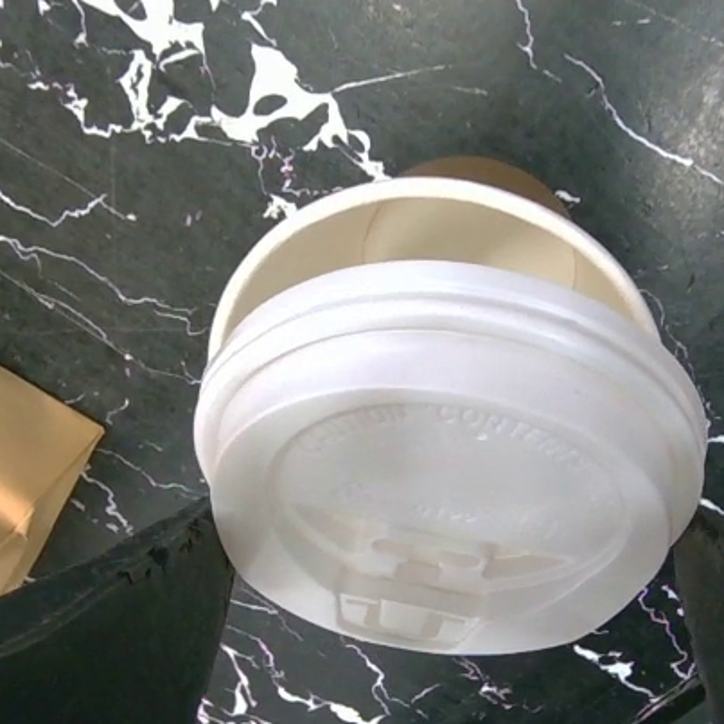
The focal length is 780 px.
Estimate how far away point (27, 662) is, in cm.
7.7
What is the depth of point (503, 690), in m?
0.318
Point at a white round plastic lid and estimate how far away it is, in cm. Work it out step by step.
Location: (451, 475)
Opposite edges: (196, 422), (700, 493)
Apparent size = √((700 − 196)² + (493 − 422)²) = 509 px
True size ≈ 8.0 cm
Distance = focal length × true size / apparent size = 780 × 8.0 / 509 = 12.3 cm
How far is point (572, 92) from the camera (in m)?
0.204
